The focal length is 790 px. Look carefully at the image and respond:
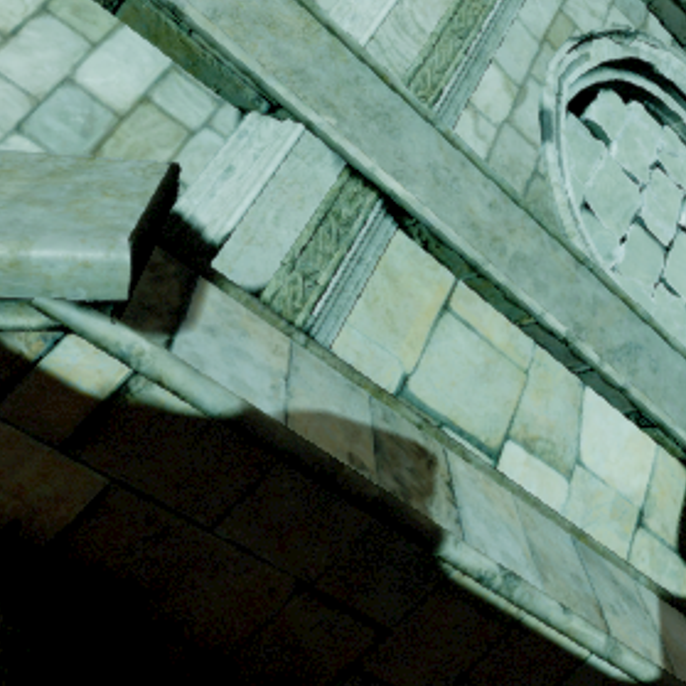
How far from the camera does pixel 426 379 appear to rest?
4.48 m

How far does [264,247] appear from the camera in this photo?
12.8 feet

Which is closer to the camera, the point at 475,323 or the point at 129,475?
the point at 129,475

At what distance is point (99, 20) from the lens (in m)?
3.99

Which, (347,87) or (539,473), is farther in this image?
(539,473)

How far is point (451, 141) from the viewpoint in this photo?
4.35 metres

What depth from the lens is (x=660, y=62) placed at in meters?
6.09

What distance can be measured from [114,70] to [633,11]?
4.34 meters

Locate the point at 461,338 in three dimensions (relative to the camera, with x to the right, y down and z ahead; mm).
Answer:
(708, -35, 4634)

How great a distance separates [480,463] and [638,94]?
3.88m

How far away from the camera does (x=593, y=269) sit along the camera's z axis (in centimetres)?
478

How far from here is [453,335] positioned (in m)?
4.61

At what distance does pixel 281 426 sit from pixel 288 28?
204 cm

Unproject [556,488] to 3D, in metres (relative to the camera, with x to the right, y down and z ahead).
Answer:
(1.33, 0.87, 4.86)

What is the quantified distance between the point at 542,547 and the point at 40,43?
3.43 m

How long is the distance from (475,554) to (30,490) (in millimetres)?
1703

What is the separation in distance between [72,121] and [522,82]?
2.92m

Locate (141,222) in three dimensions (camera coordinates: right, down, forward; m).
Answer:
(-0.66, -0.43, 2.88)

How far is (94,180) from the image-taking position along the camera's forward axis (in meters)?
3.19

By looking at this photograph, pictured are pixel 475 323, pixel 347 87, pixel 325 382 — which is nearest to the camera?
pixel 325 382

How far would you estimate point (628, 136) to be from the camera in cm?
620

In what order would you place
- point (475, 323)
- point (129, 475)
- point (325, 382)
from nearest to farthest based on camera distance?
point (129, 475)
point (325, 382)
point (475, 323)

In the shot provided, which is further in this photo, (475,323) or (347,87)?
(475,323)
